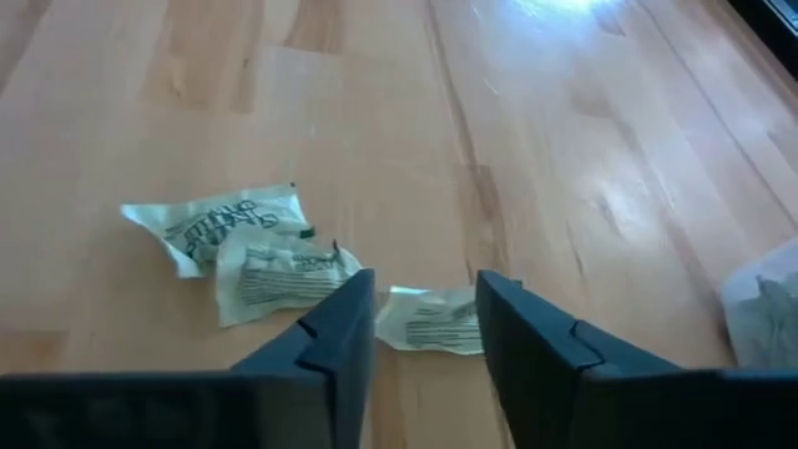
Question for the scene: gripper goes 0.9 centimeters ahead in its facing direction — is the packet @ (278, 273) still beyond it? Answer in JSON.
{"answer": true}
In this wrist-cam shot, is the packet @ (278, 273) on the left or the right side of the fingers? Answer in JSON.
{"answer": "left"}
